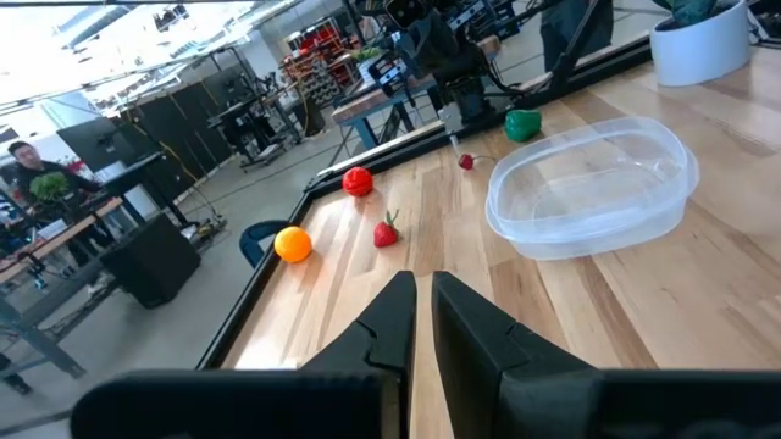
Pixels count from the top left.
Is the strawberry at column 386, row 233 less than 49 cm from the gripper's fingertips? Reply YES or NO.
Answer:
YES
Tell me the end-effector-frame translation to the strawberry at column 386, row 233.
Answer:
2.0 cm to the left, 12.6 cm down and 36.6 cm forward
